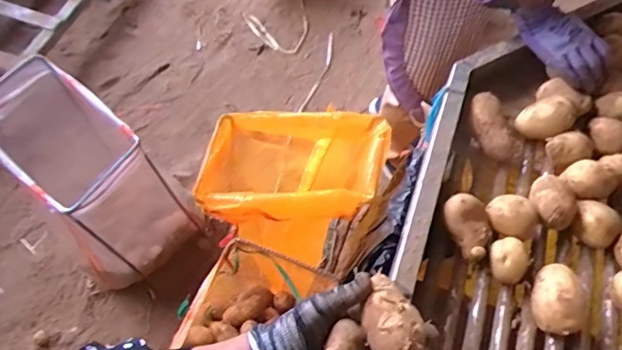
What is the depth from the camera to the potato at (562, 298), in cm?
56.4
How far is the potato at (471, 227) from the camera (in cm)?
61.3
